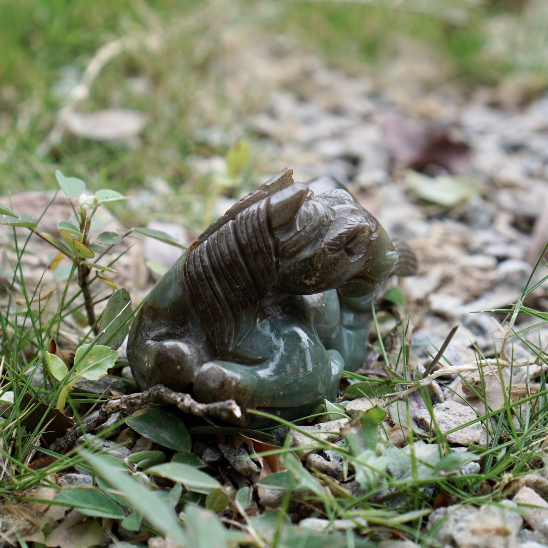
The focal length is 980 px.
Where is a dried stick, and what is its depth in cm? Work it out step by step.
Pixel: (143, 401)
Edges: (51, 445), (233, 401)
Span in pixels = √((233 − 51)² + (445 − 401)²) = 187 px
Physical span ≈ 5.4 cm
Distance = focal length × physical span ÷ span in pixels = 980 × 5.4 ÷ 187 = 28.3 cm
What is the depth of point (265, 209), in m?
0.280
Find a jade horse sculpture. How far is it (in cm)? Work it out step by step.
Pixel: (266, 302)
Edges: (141, 387), (375, 219)
Span in pixels = √((375 − 141)² + (387 − 219)²) = 288 px
Physical span ≈ 8.5 cm
Distance = focal length × physical span ÷ span in pixels = 980 × 8.5 ÷ 288 = 28.9 cm
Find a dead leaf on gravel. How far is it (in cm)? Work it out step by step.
Pixel: (422, 145)
Edges: (380, 127), (470, 165)
Span in pixels = √((470 − 380)² + (165 − 127)²) = 98 px
Physical span ≈ 5.6 cm
Distance = focal length × physical span ÷ span in pixels = 980 × 5.6 ÷ 98 = 56.0 cm
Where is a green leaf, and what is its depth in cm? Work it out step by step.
Pixel: (138, 498)
Edges: (80, 449), (184, 539)
Span in pixels = √((184 − 80)² + (539 − 449)²) = 138 px
Physical span ≈ 3.2 cm
Distance = focal length × physical span ÷ span in pixels = 980 × 3.2 ÷ 138 = 22.7 cm
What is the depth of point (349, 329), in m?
0.342
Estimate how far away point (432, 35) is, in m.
0.766
